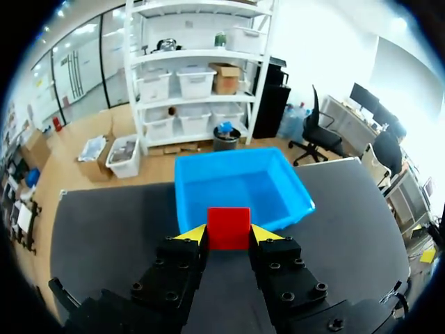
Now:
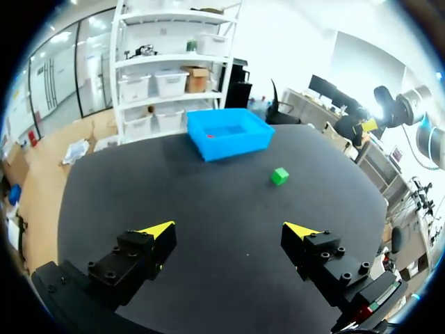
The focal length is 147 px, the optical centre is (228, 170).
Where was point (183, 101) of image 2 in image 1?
[211, 102]
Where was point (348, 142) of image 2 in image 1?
[387, 172]
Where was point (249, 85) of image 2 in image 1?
[288, 90]
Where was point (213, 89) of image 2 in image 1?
[246, 91]
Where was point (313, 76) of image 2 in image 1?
[355, 85]
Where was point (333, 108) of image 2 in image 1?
[375, 125]
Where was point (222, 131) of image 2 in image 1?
[236, 183]
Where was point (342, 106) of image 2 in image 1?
[384, 123]
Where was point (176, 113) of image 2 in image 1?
[202, 116]
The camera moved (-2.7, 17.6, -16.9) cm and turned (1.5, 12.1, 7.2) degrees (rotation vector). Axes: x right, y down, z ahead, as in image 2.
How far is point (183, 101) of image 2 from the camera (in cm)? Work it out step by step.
Match in image 1: (211, 102)
Lens distortion: too large to triangulate
Estimated depth: about 153.8 cm
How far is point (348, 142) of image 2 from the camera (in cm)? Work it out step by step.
Match in image 1: (387, 172)
Lens distortion: too large to triangulate
Estimated depth: about 128.5 cm
